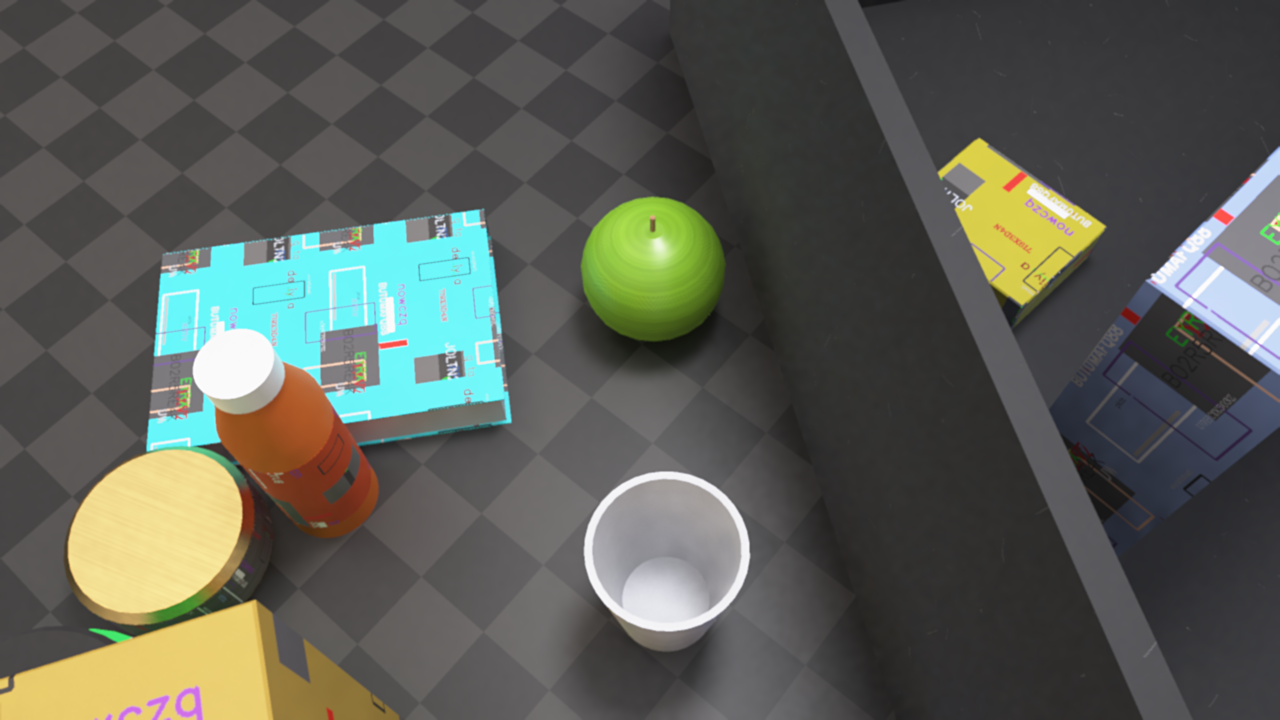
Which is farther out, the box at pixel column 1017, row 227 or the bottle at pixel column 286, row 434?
the box
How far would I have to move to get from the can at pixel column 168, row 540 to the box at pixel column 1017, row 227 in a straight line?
about 44.4 centimeters
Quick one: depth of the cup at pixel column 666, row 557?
about 48.1 centimeters
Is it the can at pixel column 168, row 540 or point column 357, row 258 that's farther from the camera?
point column 357, row 258
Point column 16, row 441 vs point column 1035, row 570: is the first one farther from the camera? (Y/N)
Y
